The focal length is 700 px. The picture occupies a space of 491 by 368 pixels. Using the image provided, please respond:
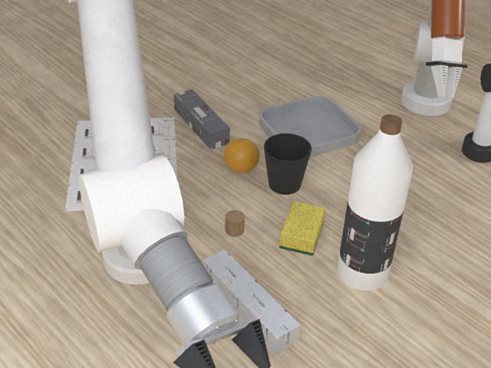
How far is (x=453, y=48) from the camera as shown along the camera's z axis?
1.211 meters

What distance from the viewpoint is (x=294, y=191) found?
1.344 m

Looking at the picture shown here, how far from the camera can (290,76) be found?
66.52 inches

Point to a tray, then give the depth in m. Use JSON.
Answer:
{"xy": [312, 123], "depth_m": 1.529}

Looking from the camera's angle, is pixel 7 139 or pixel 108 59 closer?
pixel 108 59

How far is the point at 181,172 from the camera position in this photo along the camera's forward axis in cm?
138.9

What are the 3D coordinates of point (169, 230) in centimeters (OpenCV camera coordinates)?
(-8.3, 5.1, 76.8)

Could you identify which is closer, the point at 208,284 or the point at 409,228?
the point at 208,284

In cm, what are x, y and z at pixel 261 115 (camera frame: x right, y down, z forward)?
(3.6, -14.9, 151.3)

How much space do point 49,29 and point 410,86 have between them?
948 millimetres

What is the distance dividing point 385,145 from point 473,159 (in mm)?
512

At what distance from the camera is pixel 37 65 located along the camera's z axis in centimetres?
169.7

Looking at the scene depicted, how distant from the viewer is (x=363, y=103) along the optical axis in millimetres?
1602

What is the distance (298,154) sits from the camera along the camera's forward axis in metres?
1.356

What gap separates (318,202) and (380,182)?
32.1 cm

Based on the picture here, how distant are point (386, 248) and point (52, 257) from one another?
1.847ft

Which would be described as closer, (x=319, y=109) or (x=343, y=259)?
(x=343, y=259)

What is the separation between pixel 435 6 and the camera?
1.205 metres
